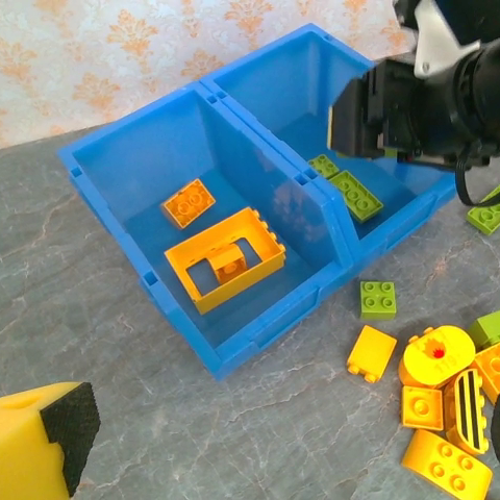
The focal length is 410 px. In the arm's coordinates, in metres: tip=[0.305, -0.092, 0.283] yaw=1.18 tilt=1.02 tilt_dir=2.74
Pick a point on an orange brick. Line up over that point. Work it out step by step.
Orange brick: pixel (190, 202)
Where the gripper would land: (297, 478)
Gap right in the image ≈ -0.113 m
Gap up in the image ≈ 0.261 m
Image right, in the arm's axes = (cos(yaw), sin(yaw)) = (cos(1.18), sin(1.18)) = (0.381, 0.925)
Image up, in the arm's axes = (-sin(yaw), cos(yaw)) = (-0.925, 0.381)
Move = gap right * image right + gap up * image up = -0.113 * (0.381, 0.925) + 0.261 * (-0.925, 0.381) = (-0.284, -0.005) m
Target = tip + move = (0.305, -0.092) + (-0.284, -0.005) = (0.021, -0.097) m
Distance to move = sqrt((-0.284)^2 + (-0.005)^2) = 0.284 m
Lined up before moving (within 0.02 m)? 0.284 >= 0.02, so no
